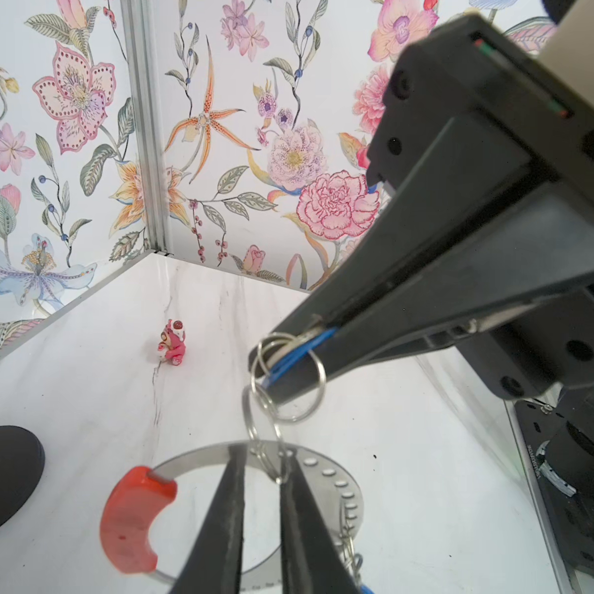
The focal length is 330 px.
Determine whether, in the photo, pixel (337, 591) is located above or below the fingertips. Below
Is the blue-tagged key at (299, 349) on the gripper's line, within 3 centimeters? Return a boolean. False
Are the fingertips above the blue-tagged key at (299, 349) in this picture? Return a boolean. False
